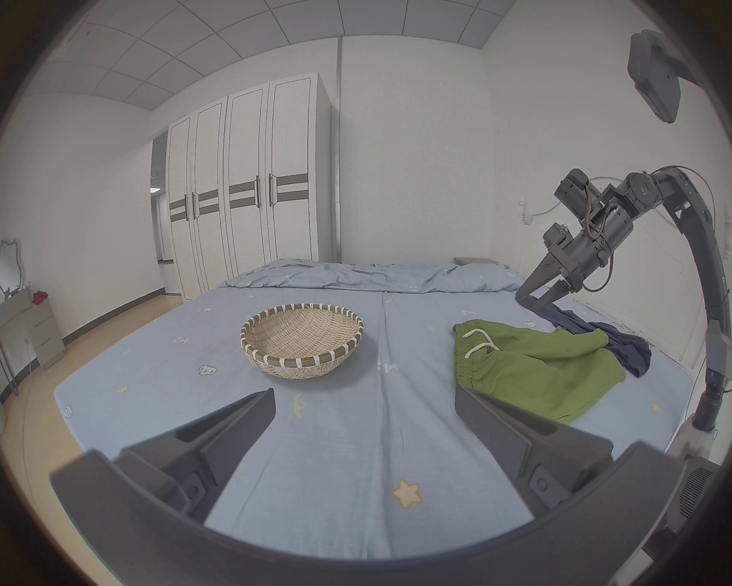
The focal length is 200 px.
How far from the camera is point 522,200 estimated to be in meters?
1.166

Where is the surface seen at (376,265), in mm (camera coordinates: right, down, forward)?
(62, -171, 1202)

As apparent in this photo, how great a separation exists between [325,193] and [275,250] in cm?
62.1

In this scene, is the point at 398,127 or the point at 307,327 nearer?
the point at 307,327

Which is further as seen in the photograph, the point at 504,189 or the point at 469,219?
the point at 469,219

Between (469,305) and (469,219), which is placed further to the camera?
(469,219)

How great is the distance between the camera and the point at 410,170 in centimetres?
163.6

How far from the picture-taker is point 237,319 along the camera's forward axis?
0.596 metres

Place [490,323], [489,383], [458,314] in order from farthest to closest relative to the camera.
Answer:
[458,314]
[490,323]
[489,383]

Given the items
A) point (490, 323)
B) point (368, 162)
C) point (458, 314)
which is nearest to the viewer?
point (490, 323)

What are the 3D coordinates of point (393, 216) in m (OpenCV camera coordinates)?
(0.256, -0.725, 1.782)

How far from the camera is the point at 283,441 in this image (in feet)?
0.759

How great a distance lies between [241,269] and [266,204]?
0.572 meters

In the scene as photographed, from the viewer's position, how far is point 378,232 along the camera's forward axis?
1838mm

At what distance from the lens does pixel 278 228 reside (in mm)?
1358

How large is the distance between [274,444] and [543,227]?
1.629 metres

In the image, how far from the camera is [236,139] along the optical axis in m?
1.122

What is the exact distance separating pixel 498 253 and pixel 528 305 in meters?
1.239

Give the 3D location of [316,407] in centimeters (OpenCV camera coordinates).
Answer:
(-8.2, 19.0, 29.8)

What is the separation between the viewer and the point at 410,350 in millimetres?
459

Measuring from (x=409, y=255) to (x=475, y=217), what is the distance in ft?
2.568

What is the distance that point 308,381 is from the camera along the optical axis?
355 millimetres

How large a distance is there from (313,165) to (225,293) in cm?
101.3
